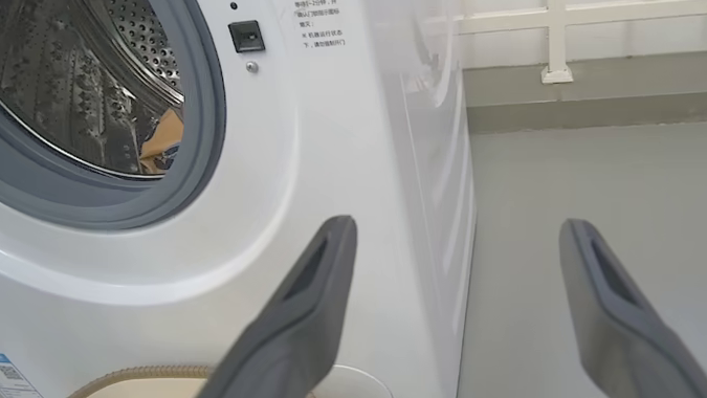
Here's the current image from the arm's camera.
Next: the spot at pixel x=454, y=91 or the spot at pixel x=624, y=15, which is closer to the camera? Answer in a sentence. Between the spot at pixel x=454, y=91 and the spot at pixel x=624, y=15, the lens is nearest to the spot at pixel x=454, y=91.
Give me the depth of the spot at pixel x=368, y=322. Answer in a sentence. The depth of the spot at pixel x=368, y=322 is 46.7 cm.
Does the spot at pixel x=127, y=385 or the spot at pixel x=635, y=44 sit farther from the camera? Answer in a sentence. In this photo, of the spot at pixel x=127, y=385 and the spot at pixel x=635, y=44, the more distant one is the spot at pixel x=635, y=44.
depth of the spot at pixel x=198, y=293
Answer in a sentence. From the lens, the spot at pixel x=198, y=293 is about 50.8 cm away.
